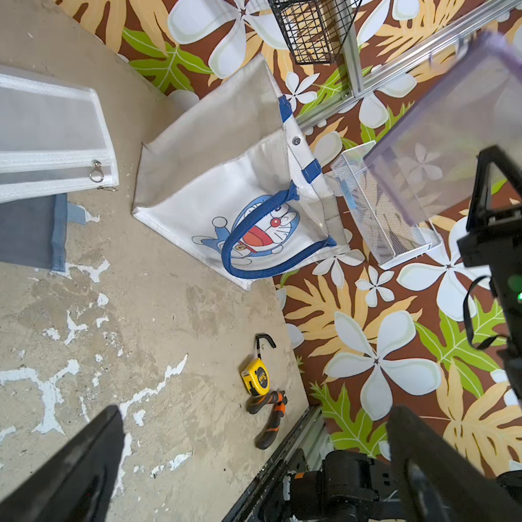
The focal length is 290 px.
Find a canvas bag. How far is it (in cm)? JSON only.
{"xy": [234, 194], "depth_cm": 41.2}
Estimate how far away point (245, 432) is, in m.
0.477
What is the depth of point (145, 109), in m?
0.539
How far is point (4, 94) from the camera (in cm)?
25.6
